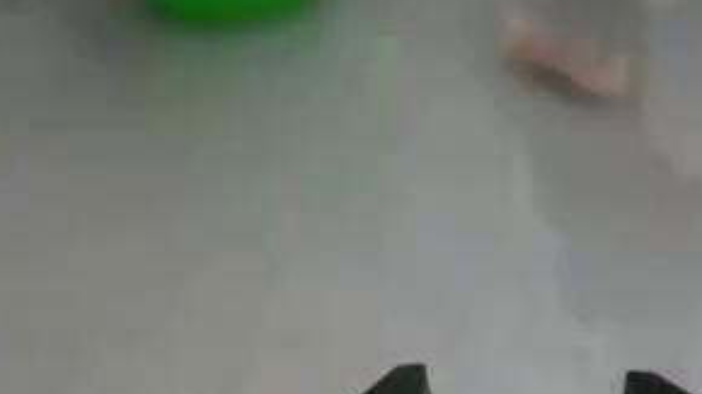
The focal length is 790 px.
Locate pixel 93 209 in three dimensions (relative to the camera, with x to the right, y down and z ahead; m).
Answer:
(-0.104, 0.006, 0.341)

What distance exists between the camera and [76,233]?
330mm

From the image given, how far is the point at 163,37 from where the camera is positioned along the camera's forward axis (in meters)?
0.45

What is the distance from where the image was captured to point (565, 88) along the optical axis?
36.2cm

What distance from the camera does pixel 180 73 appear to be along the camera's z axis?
16.51 inches

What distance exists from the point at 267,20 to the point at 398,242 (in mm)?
202

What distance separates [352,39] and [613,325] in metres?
0.23

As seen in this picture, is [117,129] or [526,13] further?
[526,13]

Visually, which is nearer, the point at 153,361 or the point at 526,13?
the point at 153,361

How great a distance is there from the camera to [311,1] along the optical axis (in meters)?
0.46

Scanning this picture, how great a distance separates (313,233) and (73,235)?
3.81 inches

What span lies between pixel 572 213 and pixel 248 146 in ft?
0.48

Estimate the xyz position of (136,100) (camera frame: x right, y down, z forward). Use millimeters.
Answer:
(-102, -46, 403)

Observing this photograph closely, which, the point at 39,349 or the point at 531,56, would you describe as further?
the point at 531,56

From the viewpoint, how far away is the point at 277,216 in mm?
320

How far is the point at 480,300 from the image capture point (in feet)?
0.88

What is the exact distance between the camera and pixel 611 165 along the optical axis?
315 millimetres

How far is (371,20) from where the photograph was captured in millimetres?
439

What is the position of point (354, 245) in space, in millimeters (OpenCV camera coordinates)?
(2, 19, 300)

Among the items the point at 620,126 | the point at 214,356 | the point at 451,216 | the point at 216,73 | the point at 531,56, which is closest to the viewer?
the point at 214,356

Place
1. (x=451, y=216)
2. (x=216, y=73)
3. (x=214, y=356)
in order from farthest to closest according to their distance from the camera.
(x=216, y=73)
(x=451, y=216)
(x=214, y=356)

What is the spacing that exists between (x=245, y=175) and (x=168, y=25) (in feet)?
0.51

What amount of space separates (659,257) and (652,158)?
0.196 ft
